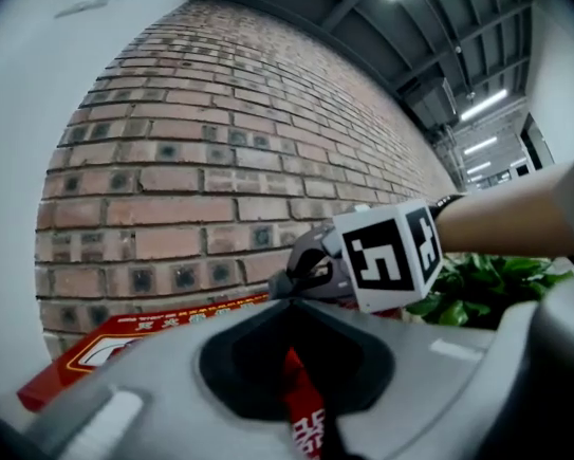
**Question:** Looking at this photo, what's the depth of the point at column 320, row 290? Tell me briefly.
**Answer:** Around 19.6 cm.

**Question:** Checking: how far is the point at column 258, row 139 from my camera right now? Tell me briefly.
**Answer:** Approximately 35.8 cm.

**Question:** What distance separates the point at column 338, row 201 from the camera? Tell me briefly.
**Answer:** Maybe 45.5 cm.

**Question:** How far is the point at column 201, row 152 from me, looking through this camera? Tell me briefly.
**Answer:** I'd estimate 28.2 cm.

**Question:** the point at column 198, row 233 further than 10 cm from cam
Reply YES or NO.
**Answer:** YES

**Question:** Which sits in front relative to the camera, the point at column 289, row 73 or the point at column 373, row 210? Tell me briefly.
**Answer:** Looks like the point at column 373, row 210.

